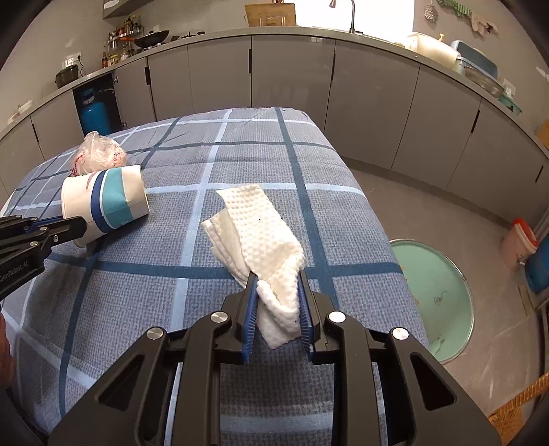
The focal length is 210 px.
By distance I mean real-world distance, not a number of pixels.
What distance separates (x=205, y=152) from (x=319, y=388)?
0.289m

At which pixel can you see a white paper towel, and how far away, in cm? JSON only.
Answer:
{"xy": [264, 236], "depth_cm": 12.5}

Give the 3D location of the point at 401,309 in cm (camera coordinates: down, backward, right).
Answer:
(6.2, -12.7, 9.3)

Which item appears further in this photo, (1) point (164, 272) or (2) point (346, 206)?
(2) point (346, 206)

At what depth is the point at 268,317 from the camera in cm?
11.3

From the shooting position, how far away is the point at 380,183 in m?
1.091

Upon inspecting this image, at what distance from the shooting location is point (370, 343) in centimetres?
6.4

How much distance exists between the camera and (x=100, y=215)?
0.138 metres

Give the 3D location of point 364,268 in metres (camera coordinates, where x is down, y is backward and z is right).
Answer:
(0.034, -0.153, 0.070)

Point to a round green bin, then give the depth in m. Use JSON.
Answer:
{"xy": [432, 302], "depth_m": 0.310}

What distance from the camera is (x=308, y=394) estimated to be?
0.297ft

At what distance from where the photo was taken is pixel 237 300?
0.304 ft

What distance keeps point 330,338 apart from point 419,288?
0.394 meters

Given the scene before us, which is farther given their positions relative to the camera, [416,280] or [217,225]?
[416,280]

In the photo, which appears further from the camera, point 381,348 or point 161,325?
point 161,325

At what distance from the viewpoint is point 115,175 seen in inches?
5.88

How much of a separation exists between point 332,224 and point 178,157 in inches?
8.64

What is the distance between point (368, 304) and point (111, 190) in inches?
8.91

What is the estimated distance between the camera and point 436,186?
39.55 inches
